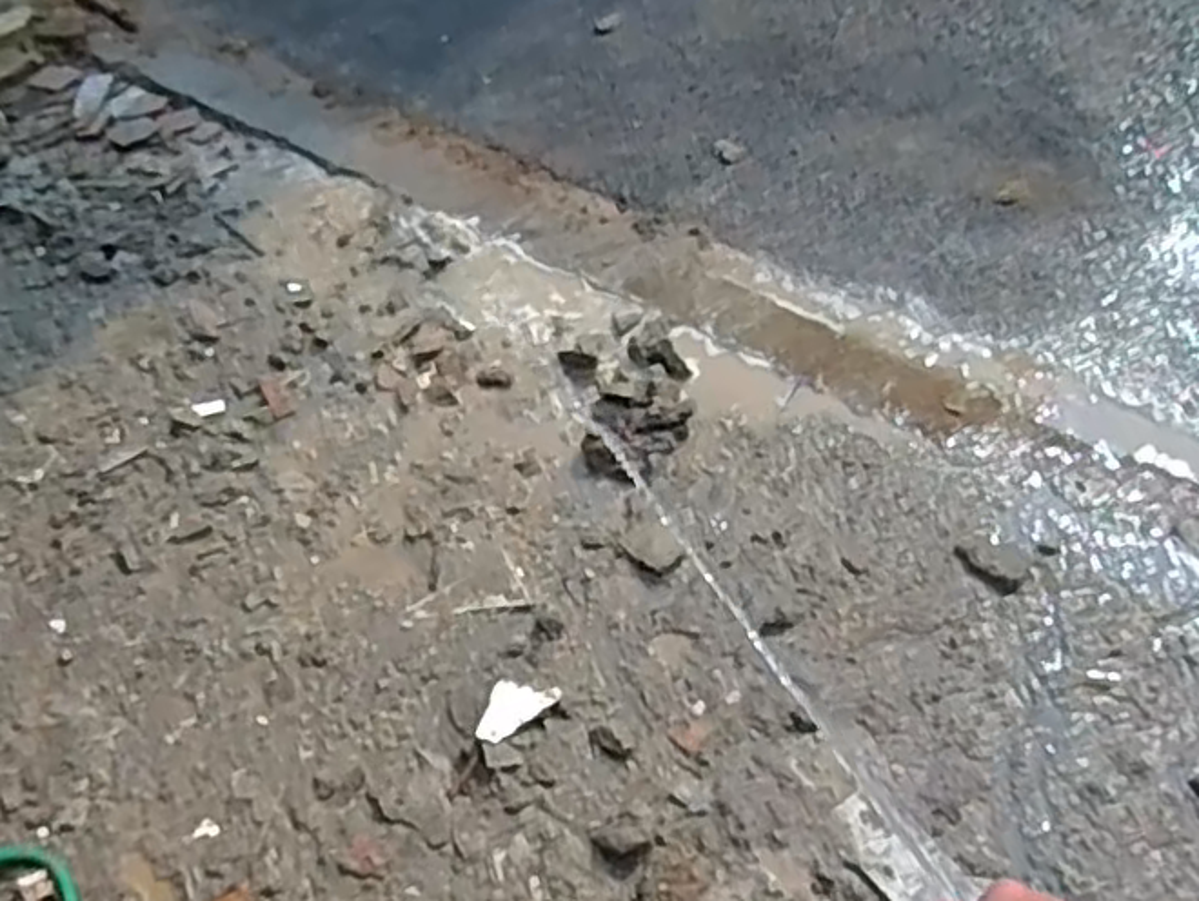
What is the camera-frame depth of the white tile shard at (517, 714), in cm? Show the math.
Edge pixels: (478, 740), (555, 687)
Physical size parallel to the image plane ≈ 13.6 cm
Size in the image = √((555 - 478)² + (740 - 687)²) = 93 px
Focal length ≈ 1040 px
Distance from the camera = focal length · physical size / size in the image = 1040 · 13.6 / 93 = 152.1 cm
